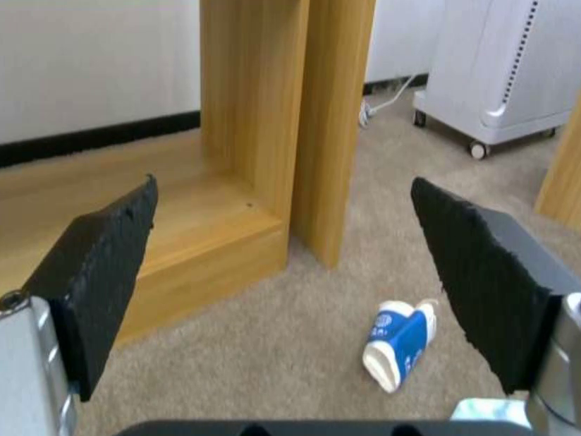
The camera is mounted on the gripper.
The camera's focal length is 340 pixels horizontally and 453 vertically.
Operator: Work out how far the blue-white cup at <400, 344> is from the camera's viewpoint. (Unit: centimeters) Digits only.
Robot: 51.0
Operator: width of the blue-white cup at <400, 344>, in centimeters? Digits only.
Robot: 8.7
